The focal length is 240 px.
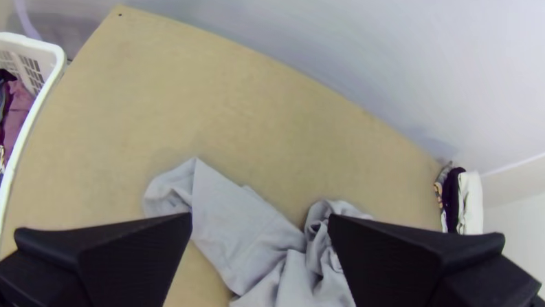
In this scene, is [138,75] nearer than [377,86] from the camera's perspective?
Yes

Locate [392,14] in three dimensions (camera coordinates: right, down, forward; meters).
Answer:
(0.238, -0.270, 0.362)

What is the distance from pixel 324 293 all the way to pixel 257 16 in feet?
1.666

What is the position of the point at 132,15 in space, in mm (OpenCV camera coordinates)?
(-257, -262, 331)

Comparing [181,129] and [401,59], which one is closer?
[181,129]

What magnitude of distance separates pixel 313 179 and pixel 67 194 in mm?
384

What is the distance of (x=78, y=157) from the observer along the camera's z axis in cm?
24.1

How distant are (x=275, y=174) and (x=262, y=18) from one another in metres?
0.320

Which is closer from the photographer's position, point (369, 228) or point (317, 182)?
point (369, 228)

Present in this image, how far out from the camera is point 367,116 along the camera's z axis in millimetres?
526

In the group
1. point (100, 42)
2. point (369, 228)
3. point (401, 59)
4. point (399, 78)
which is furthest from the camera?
point (399, 78)

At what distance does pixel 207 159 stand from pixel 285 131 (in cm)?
14.6

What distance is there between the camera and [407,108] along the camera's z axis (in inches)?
23.71

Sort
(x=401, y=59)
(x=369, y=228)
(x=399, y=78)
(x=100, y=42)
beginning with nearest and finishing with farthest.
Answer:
(x=369, y=228), (x=100, y=42), (x=401, y=59), (x=399, y=78)

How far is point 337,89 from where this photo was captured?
0.594 m

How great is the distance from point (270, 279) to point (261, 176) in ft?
0.503

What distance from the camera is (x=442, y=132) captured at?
2.158 ft

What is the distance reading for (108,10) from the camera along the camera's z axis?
39.8 centimetres

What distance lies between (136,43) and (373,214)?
55.2 cm

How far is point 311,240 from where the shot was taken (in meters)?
0.308

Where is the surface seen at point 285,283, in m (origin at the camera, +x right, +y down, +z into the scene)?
(0.018, 0.164, 0.267)

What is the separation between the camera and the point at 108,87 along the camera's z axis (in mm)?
285

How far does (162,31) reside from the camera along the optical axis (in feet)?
1.152
